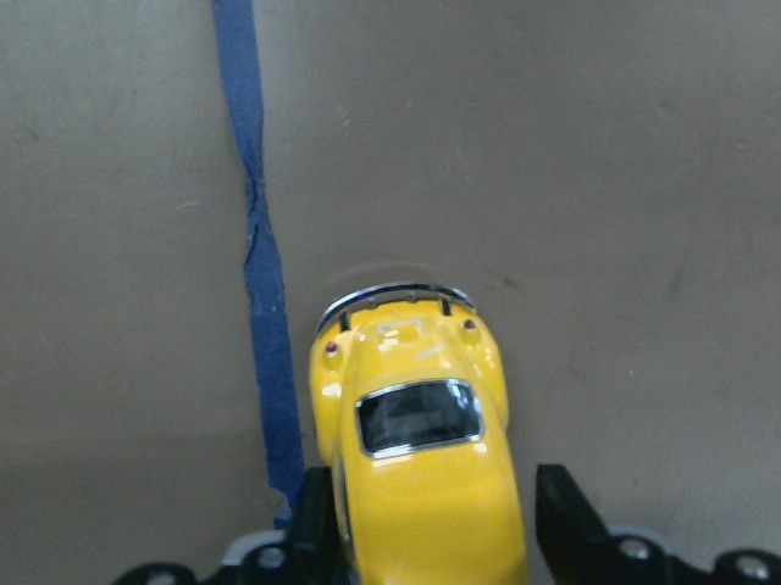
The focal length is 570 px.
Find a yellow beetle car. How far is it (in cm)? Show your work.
Location: (408, 377)
Edges: (320, 451), (506, 428)
Apparent span = sqrt((506 - 320)^2 + (451 - 428)^2) = 187 px
Physical span ≈ 4.3 cm
Distance from the camera = focal length * physical span / apparent span = 570 * 4.3 / 187 = 13.1 cm
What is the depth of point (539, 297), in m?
0.158
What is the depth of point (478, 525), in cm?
11.4
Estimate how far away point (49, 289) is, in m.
0.147
